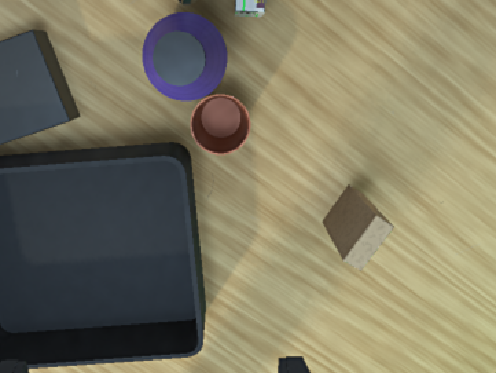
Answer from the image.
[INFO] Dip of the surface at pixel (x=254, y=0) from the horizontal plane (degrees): 0 degrees
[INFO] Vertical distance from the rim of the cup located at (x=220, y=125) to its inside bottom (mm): 45 millimeters
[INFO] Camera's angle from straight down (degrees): 15 degrees
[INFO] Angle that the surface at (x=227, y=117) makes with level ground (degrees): 0 degrees
